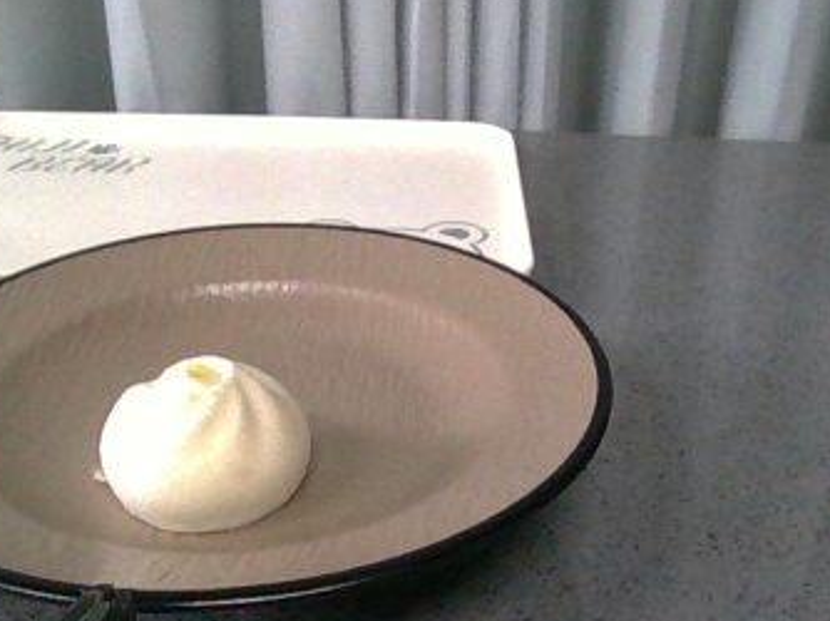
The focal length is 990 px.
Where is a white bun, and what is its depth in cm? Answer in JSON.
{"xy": [205, 445], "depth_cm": 26.0}
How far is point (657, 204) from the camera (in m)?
0.598
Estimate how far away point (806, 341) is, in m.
0.437
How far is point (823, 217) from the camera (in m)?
0.585
